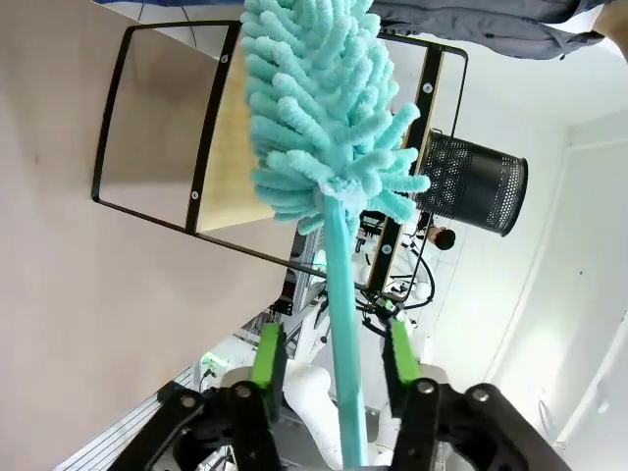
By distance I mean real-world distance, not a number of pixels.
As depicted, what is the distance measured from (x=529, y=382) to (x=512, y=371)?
422 millimetres

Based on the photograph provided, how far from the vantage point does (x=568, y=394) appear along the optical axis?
5.895 ft

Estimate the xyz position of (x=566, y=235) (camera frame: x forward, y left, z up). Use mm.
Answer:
(2539, -2177, 45)

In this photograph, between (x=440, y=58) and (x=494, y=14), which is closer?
(x=440, y=58)

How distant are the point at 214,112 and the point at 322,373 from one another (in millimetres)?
891

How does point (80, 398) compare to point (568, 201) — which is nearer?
point (80, 398)

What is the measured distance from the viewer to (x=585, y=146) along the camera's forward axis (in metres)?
2.388

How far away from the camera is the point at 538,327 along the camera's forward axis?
2.653m

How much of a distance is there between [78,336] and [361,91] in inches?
17.77

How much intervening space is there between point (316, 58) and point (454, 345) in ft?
12.501

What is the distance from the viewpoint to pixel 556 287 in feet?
8.227

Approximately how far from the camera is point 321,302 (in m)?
2.521

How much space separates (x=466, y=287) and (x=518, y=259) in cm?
60.0

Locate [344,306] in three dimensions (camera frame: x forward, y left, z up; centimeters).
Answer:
(13.3, -1.1, -2.5)

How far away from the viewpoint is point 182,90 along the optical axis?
1.493 ft

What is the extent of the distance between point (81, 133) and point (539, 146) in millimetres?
3603

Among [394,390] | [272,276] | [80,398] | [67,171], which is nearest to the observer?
[394,390]

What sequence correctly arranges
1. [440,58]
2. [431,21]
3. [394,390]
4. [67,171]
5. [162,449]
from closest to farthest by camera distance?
[162,449] → [394,390] → [440,58] → [67,171] → [431,21]

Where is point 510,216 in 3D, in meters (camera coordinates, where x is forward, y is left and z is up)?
(0.301, -0.185, 0.023)

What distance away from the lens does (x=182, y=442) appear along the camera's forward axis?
0.080 m

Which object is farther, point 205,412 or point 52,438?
point 52,438

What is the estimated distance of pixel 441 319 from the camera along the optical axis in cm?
345.4

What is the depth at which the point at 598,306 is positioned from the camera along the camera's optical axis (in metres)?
1.808
